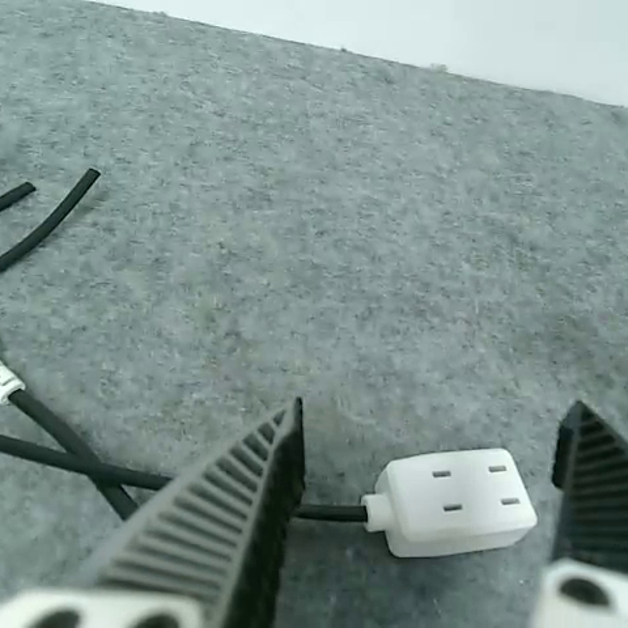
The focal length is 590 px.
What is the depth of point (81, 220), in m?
0.25
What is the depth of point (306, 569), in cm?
18.4
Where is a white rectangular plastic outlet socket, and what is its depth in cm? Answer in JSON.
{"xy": [453, 500], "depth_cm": 19.2}
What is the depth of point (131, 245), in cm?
25.1
